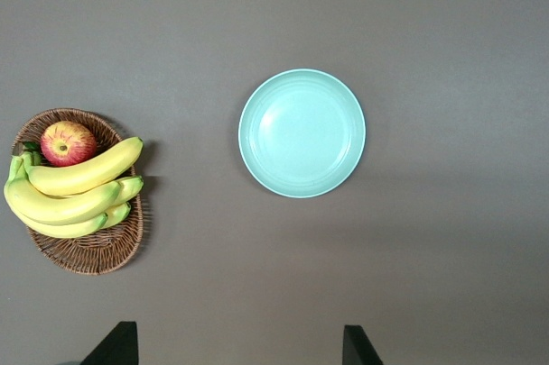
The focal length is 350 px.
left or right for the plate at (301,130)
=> right
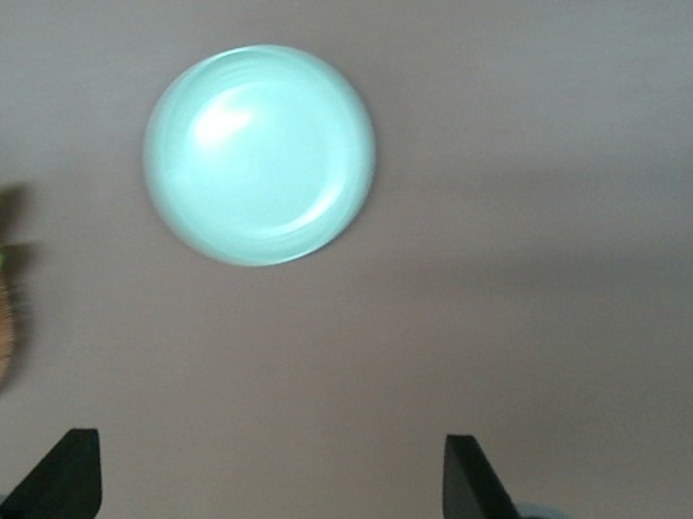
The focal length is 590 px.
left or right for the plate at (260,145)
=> left
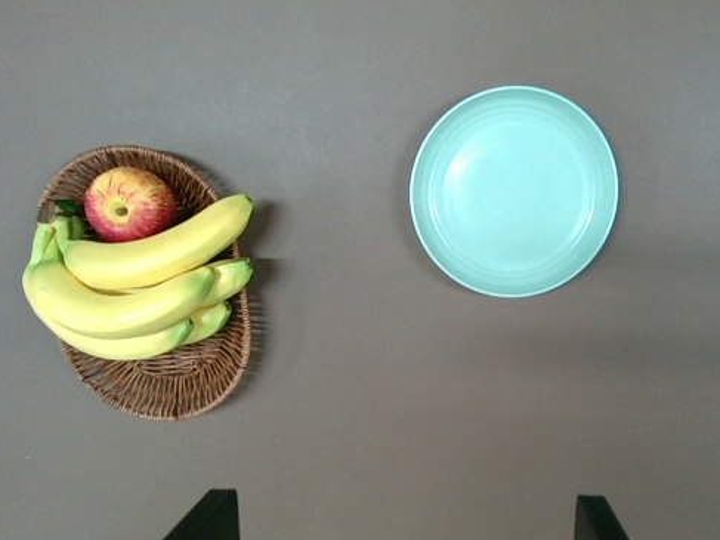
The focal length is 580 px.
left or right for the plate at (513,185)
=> right
